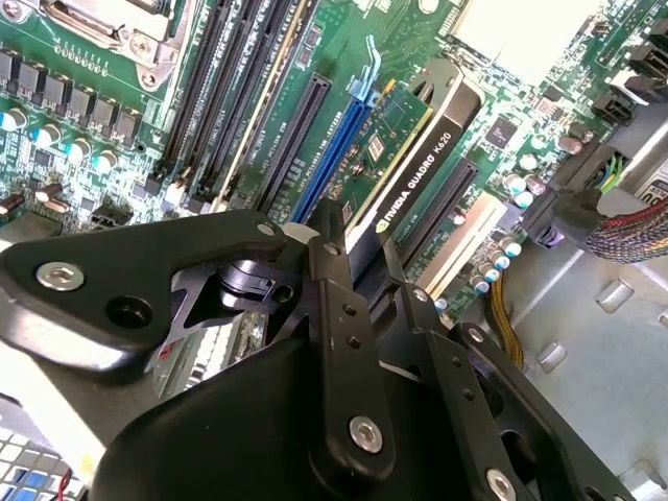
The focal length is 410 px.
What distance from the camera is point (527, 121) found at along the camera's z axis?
0.635ft

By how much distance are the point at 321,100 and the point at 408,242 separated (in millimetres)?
84

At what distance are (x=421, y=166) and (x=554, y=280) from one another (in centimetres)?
11.3

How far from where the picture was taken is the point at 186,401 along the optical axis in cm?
6.3

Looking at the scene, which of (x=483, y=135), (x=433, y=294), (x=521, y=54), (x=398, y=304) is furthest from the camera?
(x=433, y=294)

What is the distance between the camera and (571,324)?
0.186 metres

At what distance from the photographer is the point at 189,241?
89 mm

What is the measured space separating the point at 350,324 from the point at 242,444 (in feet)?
0.113

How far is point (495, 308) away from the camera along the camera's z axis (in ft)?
0.742

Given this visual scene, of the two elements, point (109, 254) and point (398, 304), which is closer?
point (109, 254)

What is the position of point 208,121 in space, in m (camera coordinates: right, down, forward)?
(-0.057, -0.059, 0.188)

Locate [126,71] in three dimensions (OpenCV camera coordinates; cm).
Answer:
(-9.0, -7.8, 17.8)

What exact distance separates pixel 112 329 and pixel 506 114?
0.619 feet

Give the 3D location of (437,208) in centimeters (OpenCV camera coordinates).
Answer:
(5.2, -2.1, 20.5)

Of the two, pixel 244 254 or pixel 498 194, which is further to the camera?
pixel 498 194

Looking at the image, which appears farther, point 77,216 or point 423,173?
point 77,216

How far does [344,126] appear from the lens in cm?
18.9

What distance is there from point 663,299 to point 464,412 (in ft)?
0.409

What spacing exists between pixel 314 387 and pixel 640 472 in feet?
0.444

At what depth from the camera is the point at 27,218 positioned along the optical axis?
0.204 meters

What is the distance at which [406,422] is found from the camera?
0.257 feet

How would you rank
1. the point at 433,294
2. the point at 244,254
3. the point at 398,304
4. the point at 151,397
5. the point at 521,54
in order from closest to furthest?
the point at 151,397 → the point at 244,254 → the point at 398,304 → the point at 521,54 → the point at 433,294

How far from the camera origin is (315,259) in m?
0.110
